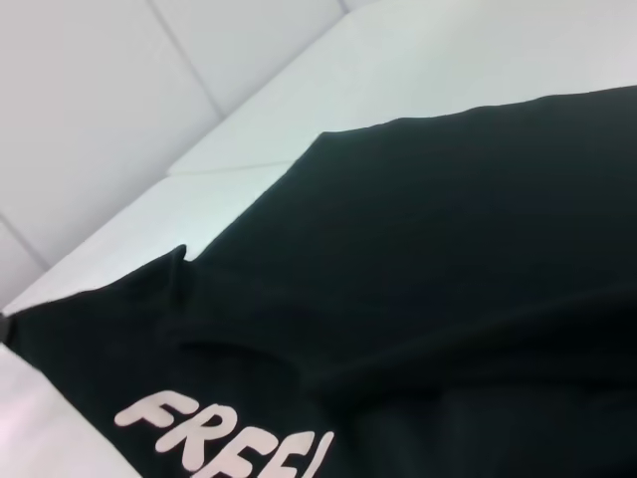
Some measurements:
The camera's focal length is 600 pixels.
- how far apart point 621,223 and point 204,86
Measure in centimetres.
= 85.1
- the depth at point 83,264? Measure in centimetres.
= 81.1
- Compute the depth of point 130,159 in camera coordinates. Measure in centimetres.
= 100.2
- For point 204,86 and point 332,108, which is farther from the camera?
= point 204,86
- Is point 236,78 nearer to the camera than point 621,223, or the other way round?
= point 621,223
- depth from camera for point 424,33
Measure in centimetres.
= 90.7
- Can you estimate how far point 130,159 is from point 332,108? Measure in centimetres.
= 37.5
